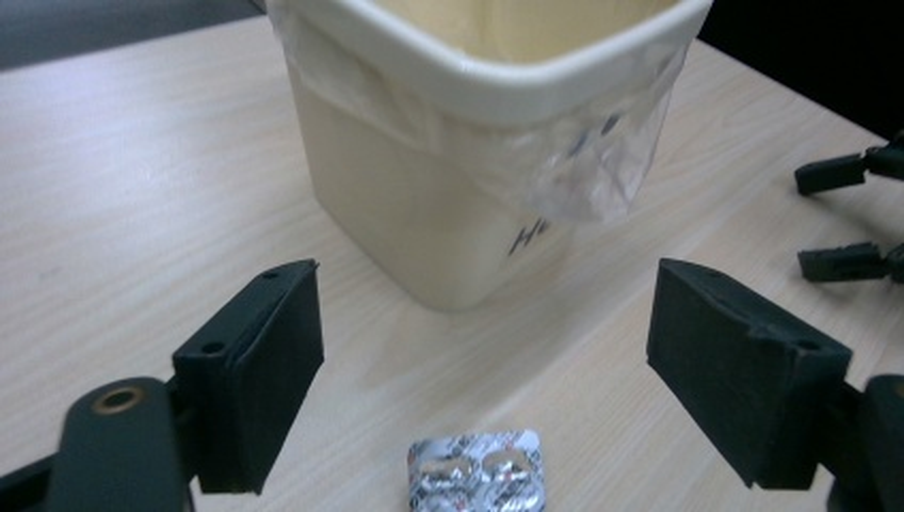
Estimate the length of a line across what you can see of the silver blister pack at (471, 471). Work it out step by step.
Real size ≈ 5.6 cm
Edge pixels: (410, 471), (542, 471)
Size in the image = 542 - 410 = 132 px
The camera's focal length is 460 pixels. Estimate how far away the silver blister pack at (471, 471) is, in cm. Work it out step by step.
Distance from the camera = focal length × real size / size in the image = 460 × 5.6 / 132 = 19.5 cm
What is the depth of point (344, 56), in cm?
17.2
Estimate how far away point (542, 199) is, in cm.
18.6
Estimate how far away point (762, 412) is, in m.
0.069
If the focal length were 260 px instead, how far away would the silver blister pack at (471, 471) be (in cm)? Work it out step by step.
Distance from the camera = focal length × real size / size in the image = 260 × 5.6 / 132 = 11.0 cm
